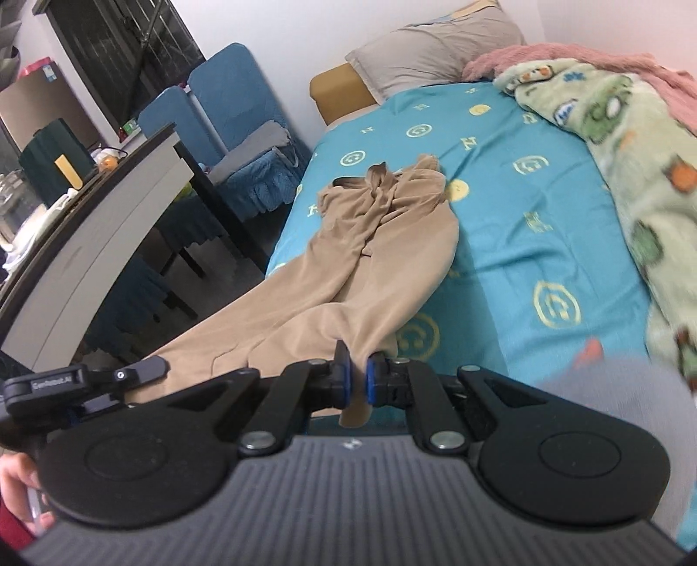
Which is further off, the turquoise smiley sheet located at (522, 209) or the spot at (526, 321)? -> The turquoise smiley sheet located at (522, 209).
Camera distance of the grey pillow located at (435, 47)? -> 37.8 inches.
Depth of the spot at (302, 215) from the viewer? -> 30.3 inches.
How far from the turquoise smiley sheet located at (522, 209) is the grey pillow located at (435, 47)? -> 33.7 inches.
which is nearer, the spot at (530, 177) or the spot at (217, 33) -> The spot at (530, 177).
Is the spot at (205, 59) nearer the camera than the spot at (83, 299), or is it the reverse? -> The spot at (83, 299).
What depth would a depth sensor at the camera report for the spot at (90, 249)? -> 21.2 inches.
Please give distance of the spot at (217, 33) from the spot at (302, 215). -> 45.7 inches.
